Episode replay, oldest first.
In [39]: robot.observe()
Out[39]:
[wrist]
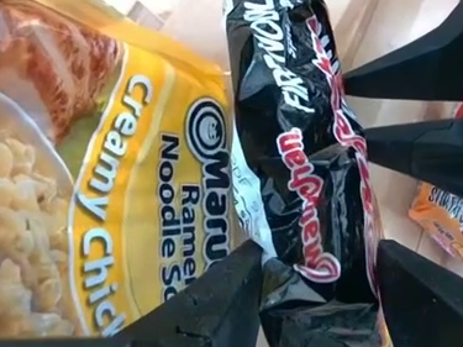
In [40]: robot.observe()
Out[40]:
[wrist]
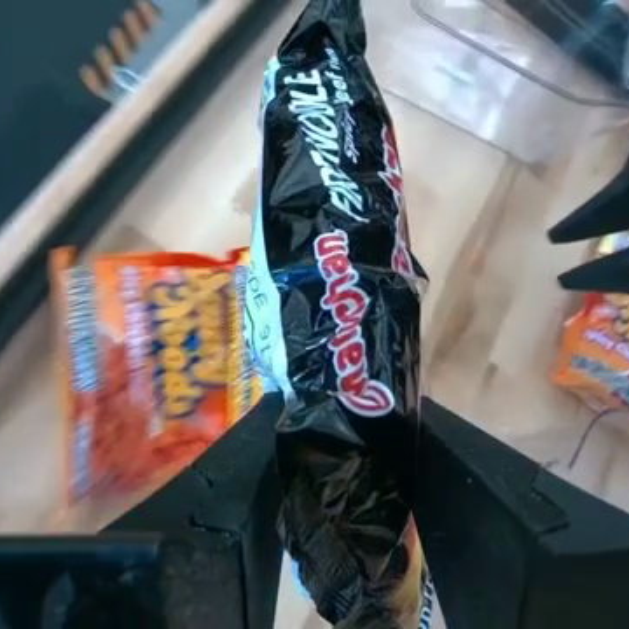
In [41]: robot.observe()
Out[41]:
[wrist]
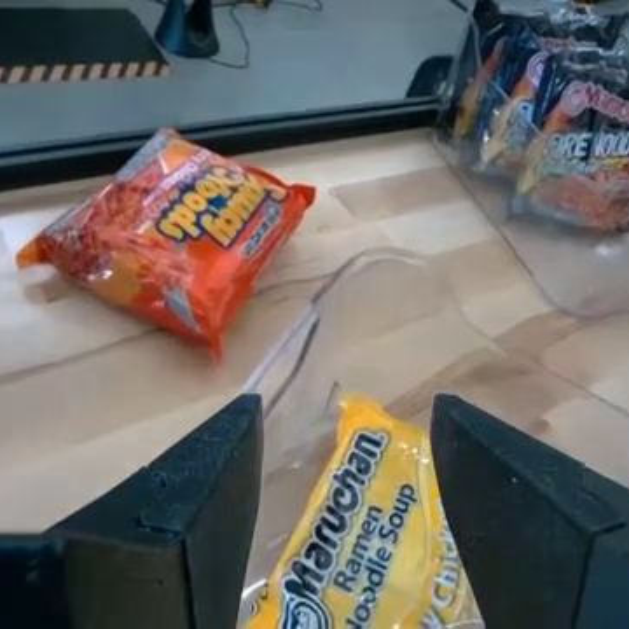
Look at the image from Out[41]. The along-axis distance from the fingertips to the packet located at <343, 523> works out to 94 mm.
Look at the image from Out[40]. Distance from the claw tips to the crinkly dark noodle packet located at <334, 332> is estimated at 23 mm.
